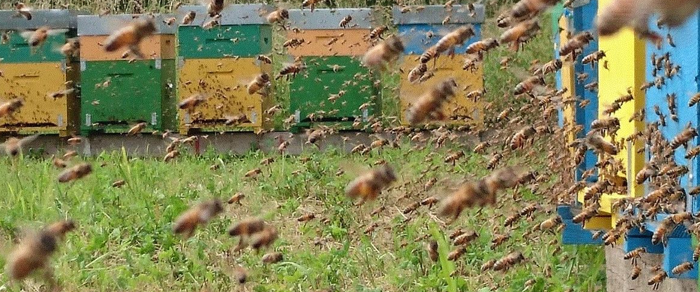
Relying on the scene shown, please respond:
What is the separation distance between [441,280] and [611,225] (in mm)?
691

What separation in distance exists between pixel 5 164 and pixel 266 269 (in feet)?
10.9

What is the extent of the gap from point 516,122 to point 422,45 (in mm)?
2793

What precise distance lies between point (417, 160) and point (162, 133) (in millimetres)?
2169

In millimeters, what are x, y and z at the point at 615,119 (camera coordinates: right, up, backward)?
(856, 86, -3351)

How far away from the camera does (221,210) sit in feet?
8.96

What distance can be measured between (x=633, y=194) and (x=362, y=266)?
1.41 m

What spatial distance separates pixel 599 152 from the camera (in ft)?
11.5

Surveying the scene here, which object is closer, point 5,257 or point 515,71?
point 5,257

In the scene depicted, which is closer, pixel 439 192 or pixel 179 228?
pixel 179 228

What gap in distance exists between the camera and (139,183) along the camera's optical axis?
18.9ft

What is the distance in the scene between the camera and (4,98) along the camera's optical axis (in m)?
8.25

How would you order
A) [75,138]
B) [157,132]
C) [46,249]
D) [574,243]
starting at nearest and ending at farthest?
[46,249]
[574,243]
[75,138]
[157,132]

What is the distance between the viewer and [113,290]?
4.05 meters

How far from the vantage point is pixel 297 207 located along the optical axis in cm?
564

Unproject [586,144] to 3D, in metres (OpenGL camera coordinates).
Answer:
(0.79, 0.00, -3.48)

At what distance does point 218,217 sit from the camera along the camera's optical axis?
5.09 meters

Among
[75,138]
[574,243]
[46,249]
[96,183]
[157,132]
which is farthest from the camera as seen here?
[157,132]

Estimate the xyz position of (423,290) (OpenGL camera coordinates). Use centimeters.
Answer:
(28, -56, -399)

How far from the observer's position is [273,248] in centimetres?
464

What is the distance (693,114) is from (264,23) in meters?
5.49

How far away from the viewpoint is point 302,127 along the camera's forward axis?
8446 millimetres

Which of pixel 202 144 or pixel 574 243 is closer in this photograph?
pixel 574 243
